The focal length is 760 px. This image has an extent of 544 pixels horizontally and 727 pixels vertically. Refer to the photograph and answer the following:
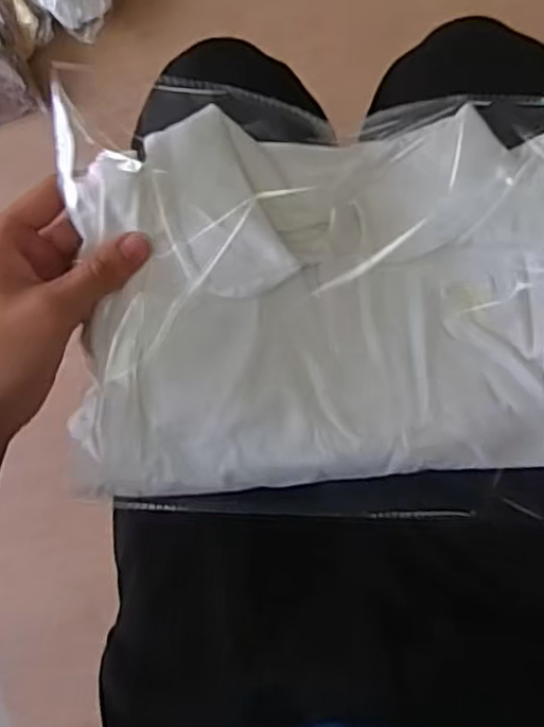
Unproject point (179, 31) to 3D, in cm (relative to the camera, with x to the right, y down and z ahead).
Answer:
(-12.6, -45.2, 100.4)

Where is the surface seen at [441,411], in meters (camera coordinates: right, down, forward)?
(0.090, 0.025, 0.407)

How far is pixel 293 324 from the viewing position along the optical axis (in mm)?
397

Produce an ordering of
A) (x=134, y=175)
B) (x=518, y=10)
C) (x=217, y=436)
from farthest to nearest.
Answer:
(x=518, y=10), (x=217, y=436), (x=134, y=175)

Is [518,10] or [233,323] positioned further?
[518,10]

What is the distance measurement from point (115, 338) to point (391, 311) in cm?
14.8

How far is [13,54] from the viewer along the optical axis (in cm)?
99.2

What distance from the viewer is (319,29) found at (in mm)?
1009

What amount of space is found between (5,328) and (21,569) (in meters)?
0.983

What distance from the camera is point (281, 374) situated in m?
0.394

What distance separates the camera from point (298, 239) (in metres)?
0.399

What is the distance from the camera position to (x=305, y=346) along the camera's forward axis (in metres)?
0.400

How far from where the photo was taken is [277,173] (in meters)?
0.391

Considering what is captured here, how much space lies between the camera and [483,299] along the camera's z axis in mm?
408

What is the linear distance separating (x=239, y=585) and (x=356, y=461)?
9.5cm

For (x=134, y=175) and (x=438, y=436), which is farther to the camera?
(x=438, y=436)

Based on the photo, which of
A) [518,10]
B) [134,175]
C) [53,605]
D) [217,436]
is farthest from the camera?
[53,605]

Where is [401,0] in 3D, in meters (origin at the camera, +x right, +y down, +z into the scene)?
(0.176, -0.493, 1.007)

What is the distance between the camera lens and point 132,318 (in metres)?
0.380

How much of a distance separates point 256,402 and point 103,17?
80.7 cm

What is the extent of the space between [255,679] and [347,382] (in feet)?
0.548

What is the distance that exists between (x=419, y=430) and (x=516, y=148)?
16.0cm

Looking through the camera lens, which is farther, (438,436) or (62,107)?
(438,436)
